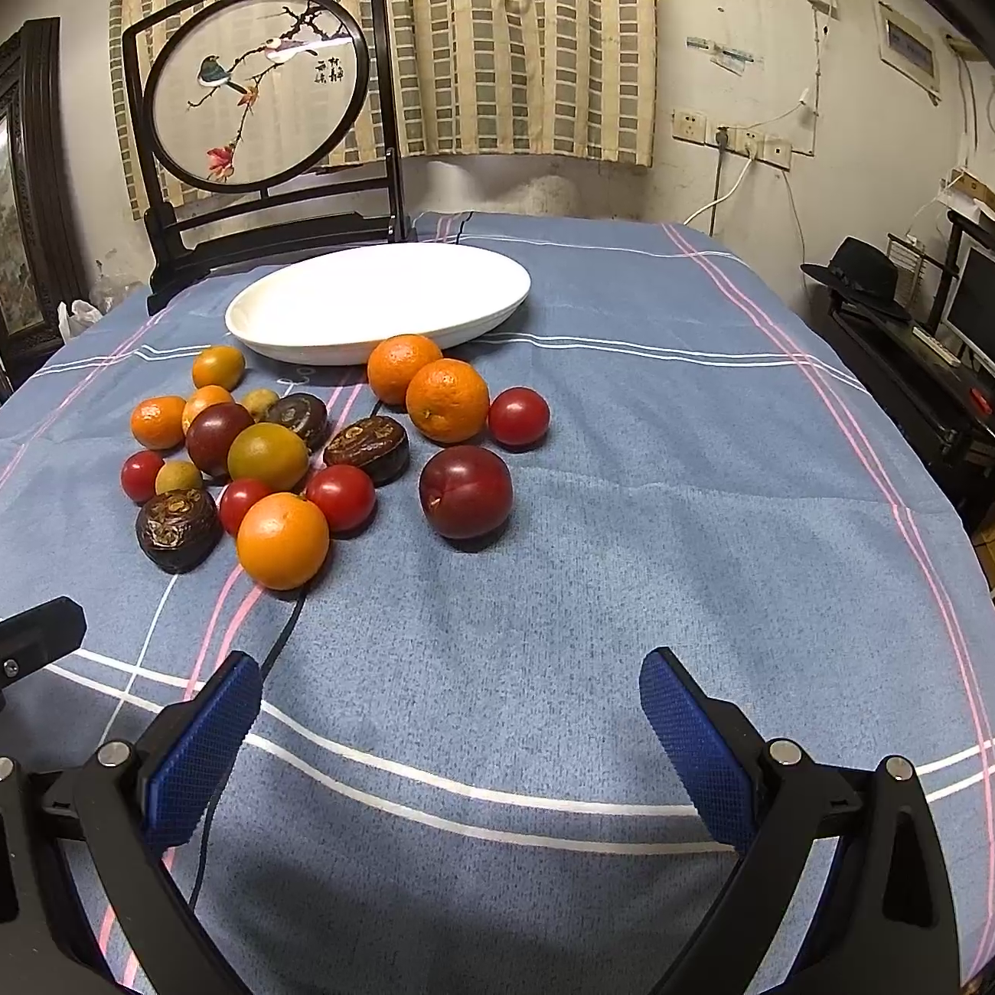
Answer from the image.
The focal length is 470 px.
1. Relative to the photo, should the oval dish seen at (374, 299) be pushed down or up so it arrives at the matt woven blue cloth seen at (604, 536)?
Down.
2. Answer right or left: where is the matt woven blue cloth seen at (604, 536) relative to the oranges in the photo?
Right.
3. If the robot picked up the oranges and set it down at the oval dish seen at (374, 299), would the object move farther from the camera or closer to the camera?
Farther.
4. hey, quick one: if someone slid the matt woven blue cloth seen at (604, 536) over to the oval dish seen at (374, 299), would it be getting closer to the camera or farther from it?
Farther.
